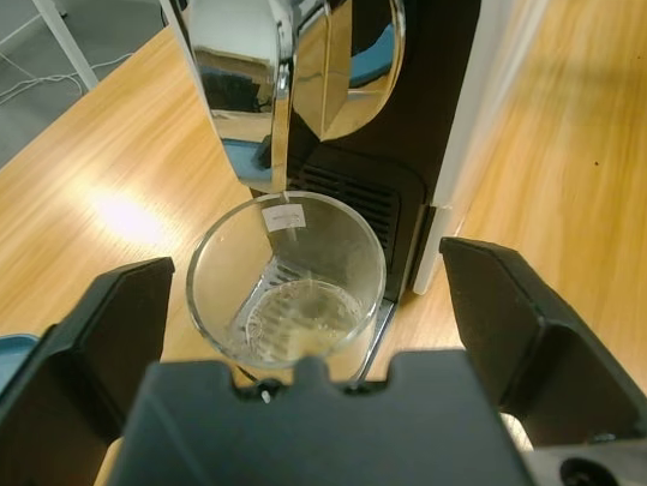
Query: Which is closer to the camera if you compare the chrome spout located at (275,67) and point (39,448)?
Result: Point (39,448) is in front.
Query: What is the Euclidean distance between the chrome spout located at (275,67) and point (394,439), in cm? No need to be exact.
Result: approx 8 cm
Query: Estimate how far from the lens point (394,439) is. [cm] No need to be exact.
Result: About 4 cm.
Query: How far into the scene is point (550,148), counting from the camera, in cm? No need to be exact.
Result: Approximately 30 cm.
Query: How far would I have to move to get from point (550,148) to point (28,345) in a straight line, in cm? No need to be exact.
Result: Just about 41 cm.
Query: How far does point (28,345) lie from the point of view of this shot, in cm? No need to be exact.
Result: 23 cm or so.
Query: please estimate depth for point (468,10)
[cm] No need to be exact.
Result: That's 8 cm.
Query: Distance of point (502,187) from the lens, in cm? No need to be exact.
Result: Approximately 28 cm.
